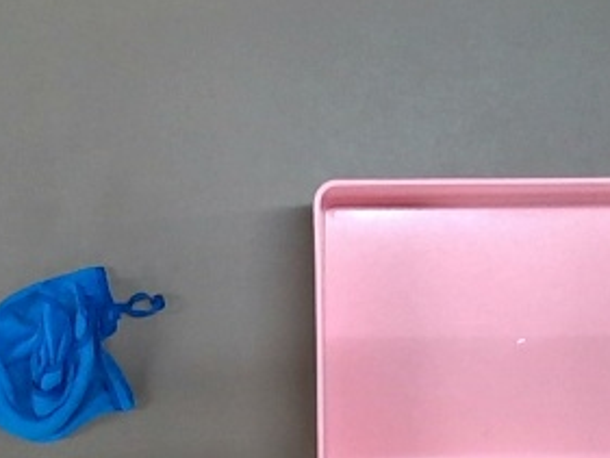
Input: what is distance of the spot at pixel (322,31) to the camera
Use millimeters. Format: JSON
Output: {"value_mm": 628}
Input: depth from camera for the spot at pixel (435,166)
Use millimeters. Format: JSON
Output: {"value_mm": 627}
Input: The spot at pixel (66,300) to the spot at pixel (276,92), how far? Use millimeters. Format: JSON
Output: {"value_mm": 214}
Input: dist the spot at pixel (526,361) to the spot at pixel (322,31)? Use millimeters. Format: JSON
Output: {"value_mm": 286}
Input: What is the depth value of the spot at pixel (296,105)? Use millimeters. Format: JSON
Output: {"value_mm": 627}
Input: Check: the spot at pixel (66,300) nearer than 800mm to camera? Format: JSON
Output: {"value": true}
Input: How far is the spot at pixel (276,92) from where the picture was taken? Use millimeters. Format: JSON
Output: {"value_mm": 627}
